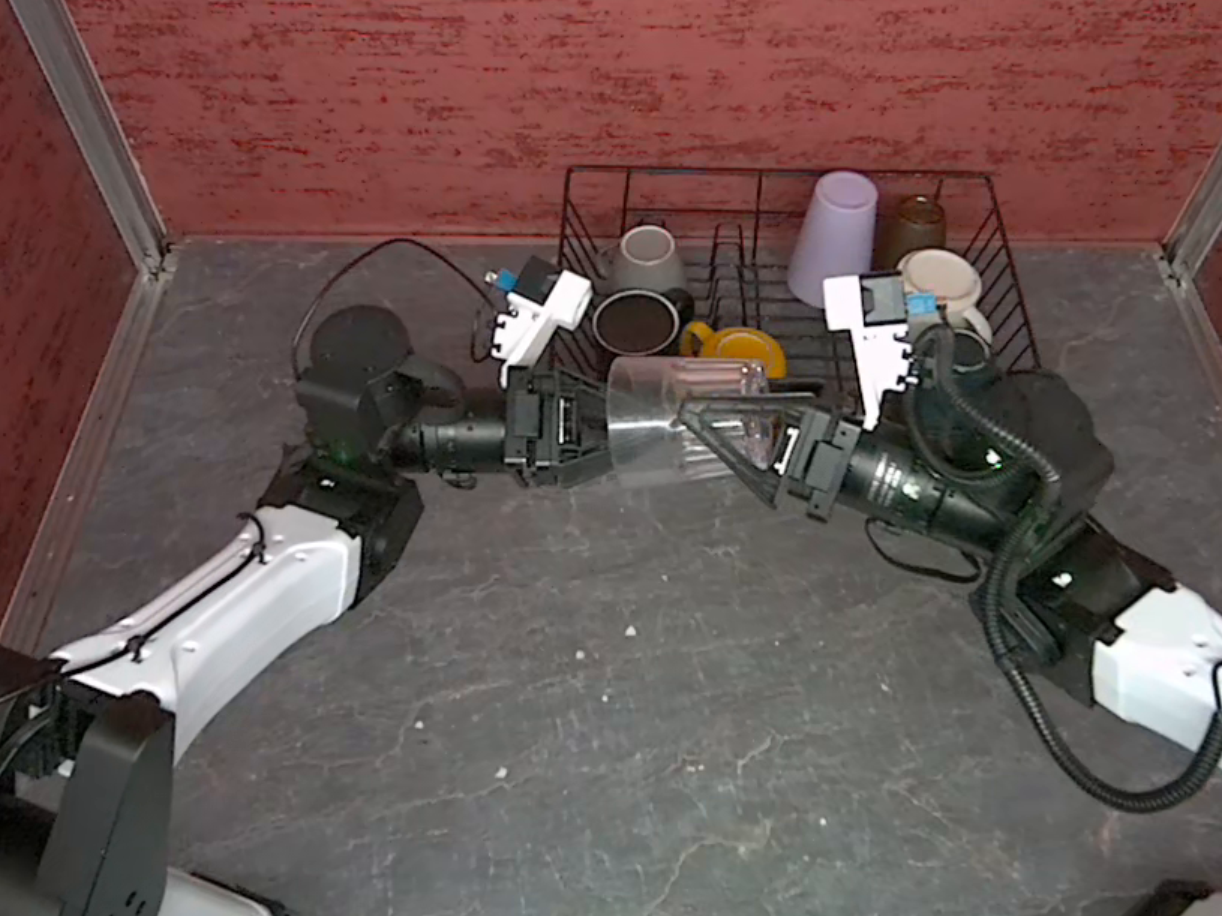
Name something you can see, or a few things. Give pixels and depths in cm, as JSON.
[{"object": "brown gold textured cup", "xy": [919, 221], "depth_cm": 112.9}]
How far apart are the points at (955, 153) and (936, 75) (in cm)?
11.2
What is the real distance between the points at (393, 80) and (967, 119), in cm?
59.6
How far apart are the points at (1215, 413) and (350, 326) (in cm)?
91.1
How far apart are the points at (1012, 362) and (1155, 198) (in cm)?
35.8
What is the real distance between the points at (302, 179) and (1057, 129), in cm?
82.3
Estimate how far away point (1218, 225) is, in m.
1.227
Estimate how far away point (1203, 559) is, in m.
0.993
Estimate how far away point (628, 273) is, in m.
1.070
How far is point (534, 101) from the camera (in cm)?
112.4
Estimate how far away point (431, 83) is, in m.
1.101
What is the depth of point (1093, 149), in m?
1.175
